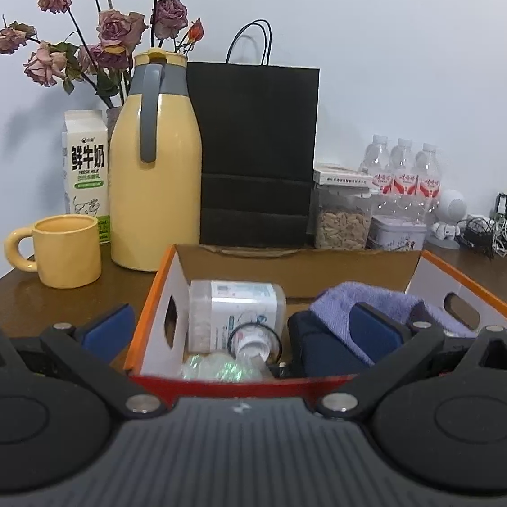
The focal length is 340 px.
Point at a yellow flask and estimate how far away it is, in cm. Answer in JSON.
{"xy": [154, 191], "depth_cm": 43.6}
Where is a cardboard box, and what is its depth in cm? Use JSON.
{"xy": [302, 268], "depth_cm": 39.7}
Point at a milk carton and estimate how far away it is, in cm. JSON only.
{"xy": [87, 178], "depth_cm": 51.6}
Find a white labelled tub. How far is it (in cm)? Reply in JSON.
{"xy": [236, 313], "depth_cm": 27.5}
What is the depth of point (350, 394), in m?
0.062
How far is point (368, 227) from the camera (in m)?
0.586
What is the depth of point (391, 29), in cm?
61.1
